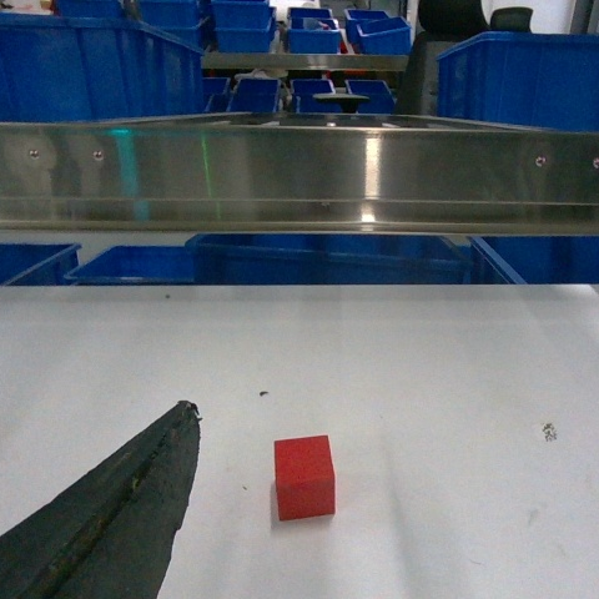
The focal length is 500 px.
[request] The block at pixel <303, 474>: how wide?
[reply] About 0.03 meters
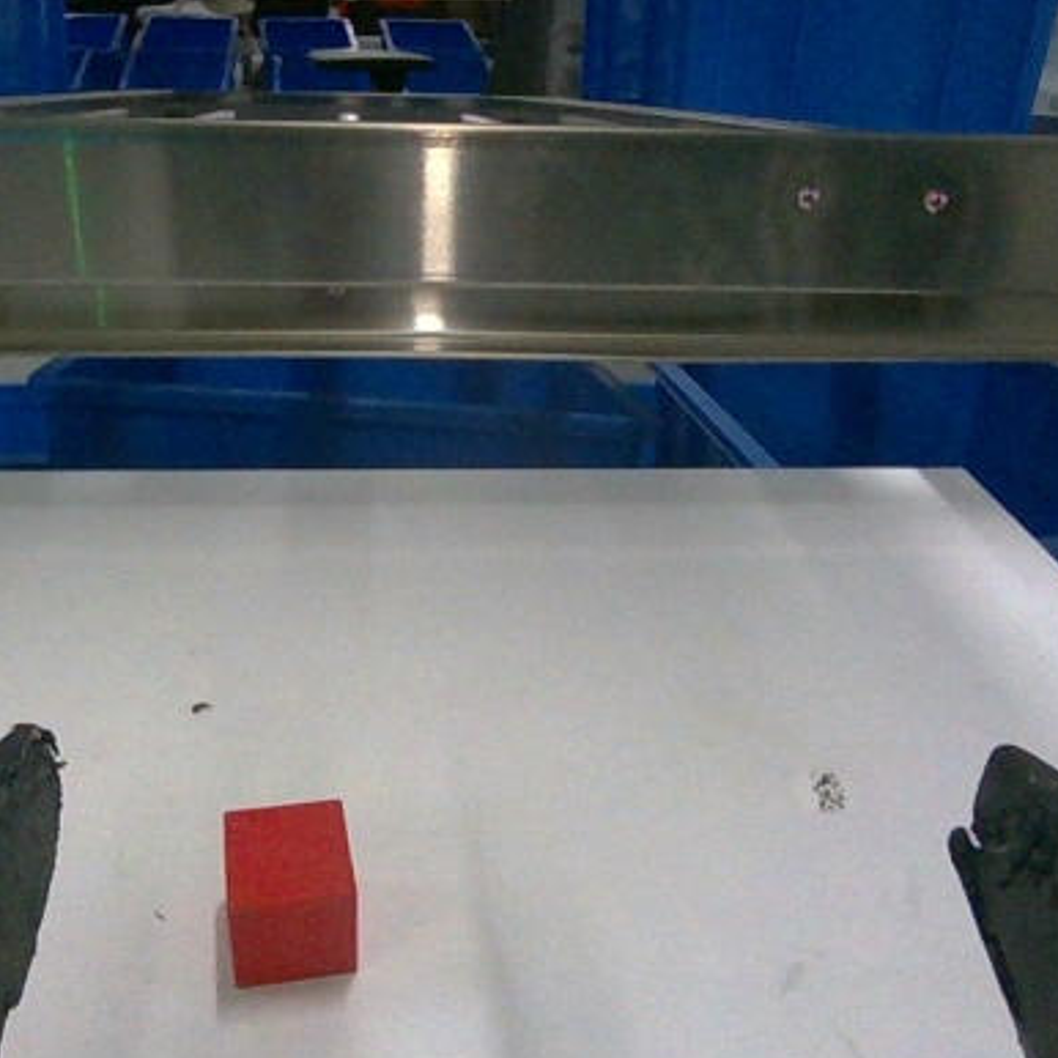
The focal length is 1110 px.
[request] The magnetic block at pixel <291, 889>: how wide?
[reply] About 0.03 meters
